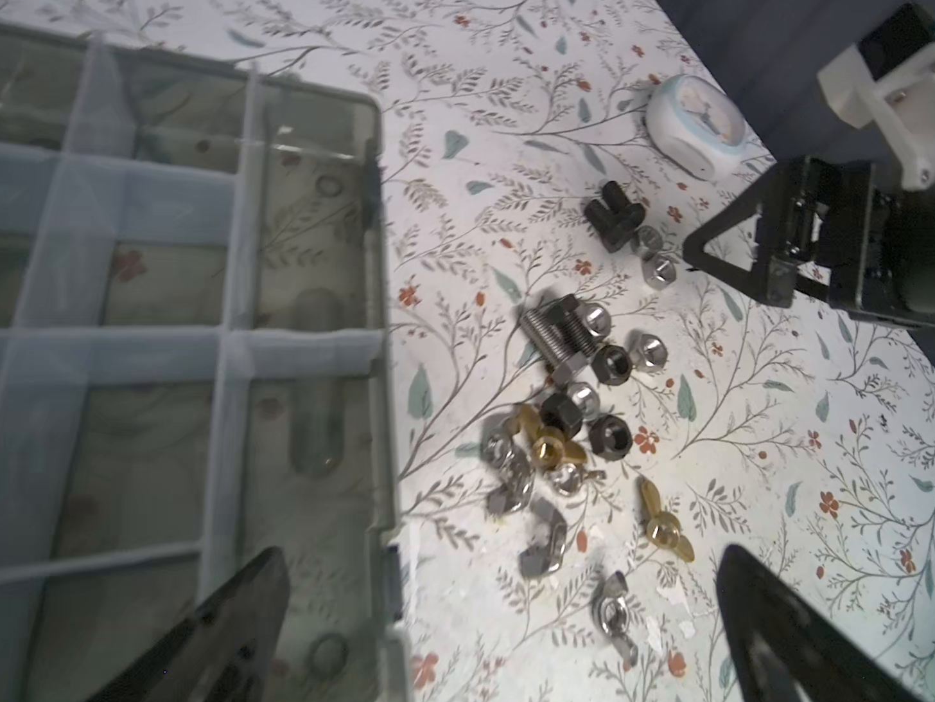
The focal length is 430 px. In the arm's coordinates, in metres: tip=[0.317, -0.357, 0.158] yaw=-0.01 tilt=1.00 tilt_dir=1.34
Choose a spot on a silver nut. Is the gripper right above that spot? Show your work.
Silver nut: pixel (657, 266)
Going straight down, the gripper lands at: (402, 577)
Error right in the picture ≈ 0.180 m
Error up in the picture ≈ 0.204 m
Picture right, in the arm's axes = (cos(yaw), sin(yaw)) = (cos(-0.01), sin(-0.01)) = (1.000, -0.010)
Picture up, in the arm's axes = (-sin(yaw), cos(yaw)) = (0.010, 1.000)
Move = error right × picture right + error up × picture up = 0.180 × (1.000, -0.010) + 0.204 × (0.010, 1.000) = (0.182, 0.202) m
Goal = tip + move = (0.317, -0.357) + (0.182, 0.202) = (0.499, -0.155) m
Length of the move = √(0.182² + 0.202²) = 0.272 m
Lined up (within 0.02 m)? 0.272 ≥ 0.02, so no
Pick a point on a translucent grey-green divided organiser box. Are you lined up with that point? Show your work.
Translucent grey-green divided organiser box: pixel (139, 381)
Going straight down, the gripper lands at: (402, 577)
Error right in the picture ≈ -0.132 m
Error up in the picture ≈ 0.077 m
Picture right, in the arm's axes = (cos(yaw), sin(yaw)) = (cos(-0.01), sin(-0.01)) = (1.000, -0.010)
Picture up, in the arm's axes = (-sin(yaw), cos(yaw)) = (0.010, 1.000)
Move = error right × picture right + error up × picture up = -0.132 × (1.000, -0.010) + 0.077 × (0.010, 1.000) = (-0.131, 0.078) m
Goal = tip + move = (0.317, -0.357) + (-0.131, 0.078) = (0.186, -0.279) m
Length of the move = √((-0.131)² + 0.078²) = 0.152 m
Lined up (within 0.02 m)? 0.152 ≥ 0.02, so no
